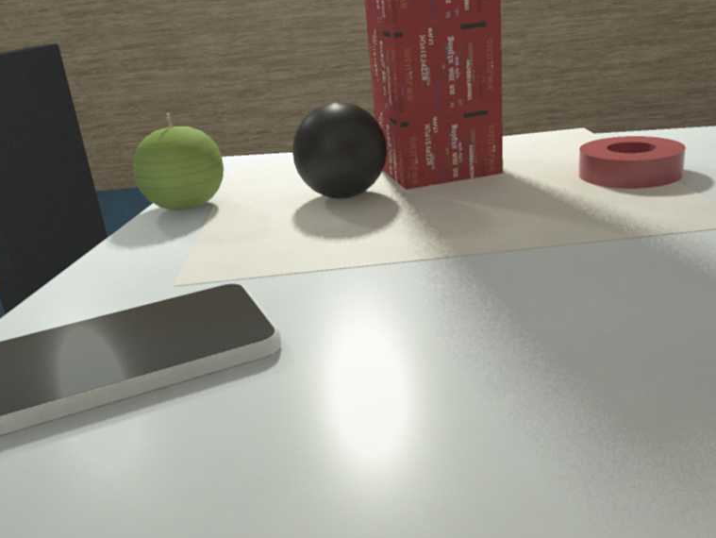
Which is the far one, pixel (72, 419) or the ball at (340, 150)?
(1) the ball at (340, 150)
(2) pixel (72, 419)
Answer: 1
Tell me how far into the scene pixel (291, 282) sits, measured from the camera.
(1) 53.3 centimeters
(2) 36.3 centimeters
Answer: 2
Estimate how far from the lens pixel (384, 423) is.
(1) 24.1 centimeters
(2) 50.7 centimeters
(3) 106.7 centimeters
Answer: 1
How far is pixel (269, 329) from me, looking through this camera?
(1) 60.5 centimeters
(2) 29.8 centimeters
(3) 14.6 centimeters
(4) 7.2 centimeters
Answer: 2
is pixel (478, 19) more distant from the lens than pixel (289, 311)
(1) No
(2) Yes
Answer: 2
From where this photo was taken, how far away is pixel (192, 395)?
(1) 15.6 centimeters
(2) 81.4 centimeters
(3) 27.0 centimeters
(4) 46.9 centimeters
Answer: 3
Q: distance between the ball at (340, 150) and pixel (478, 19)?
(1) 13.1 centimeters
(2) 20.6 centimeters
Answer: 1
